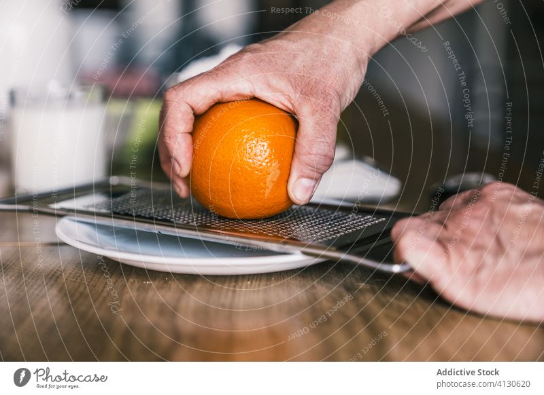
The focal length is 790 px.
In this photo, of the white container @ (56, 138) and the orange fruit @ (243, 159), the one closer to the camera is the orange fruit.
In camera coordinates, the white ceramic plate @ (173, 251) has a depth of 51.8 centimeters.
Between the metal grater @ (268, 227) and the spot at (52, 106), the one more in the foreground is the metal grater @ (268, 227).
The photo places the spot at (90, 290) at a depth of 50.7 centimeters.
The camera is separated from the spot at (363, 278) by 52.8 centimeters.
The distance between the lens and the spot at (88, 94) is 76.5 centimeters.
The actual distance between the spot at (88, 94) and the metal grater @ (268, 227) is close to 30.2 centimeters.
